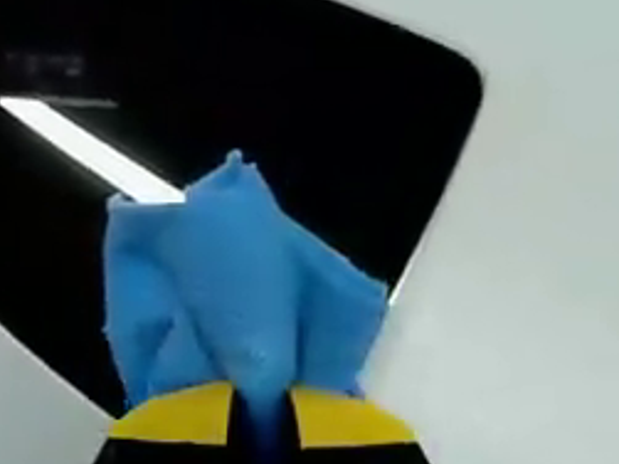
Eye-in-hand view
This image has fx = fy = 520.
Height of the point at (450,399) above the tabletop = 0.0 centimeters
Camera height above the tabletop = 15.4 centimeters
